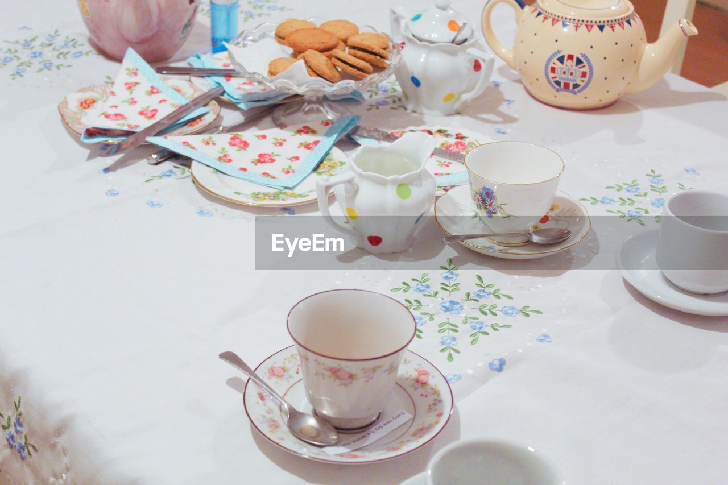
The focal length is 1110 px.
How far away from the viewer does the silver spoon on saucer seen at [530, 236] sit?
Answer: Around 96.6 centimetres.
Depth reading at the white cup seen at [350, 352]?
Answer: 80.5 centimetres from the camera.
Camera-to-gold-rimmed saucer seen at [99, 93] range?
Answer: The gold-rimmed saucer seen at [99, 93] sits about 120.8 centimetres away.
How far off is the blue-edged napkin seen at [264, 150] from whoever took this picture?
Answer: Close to 110.9 centimetres.
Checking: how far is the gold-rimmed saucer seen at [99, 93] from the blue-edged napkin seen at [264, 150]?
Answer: I'd say 22.4 centimetres.
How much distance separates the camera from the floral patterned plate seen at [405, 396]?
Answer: Close to 81.6 centimetres.
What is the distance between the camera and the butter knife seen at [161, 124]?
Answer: About 112.5 centimetres from the camera.
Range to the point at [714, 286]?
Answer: That's 89.9 centimetres.
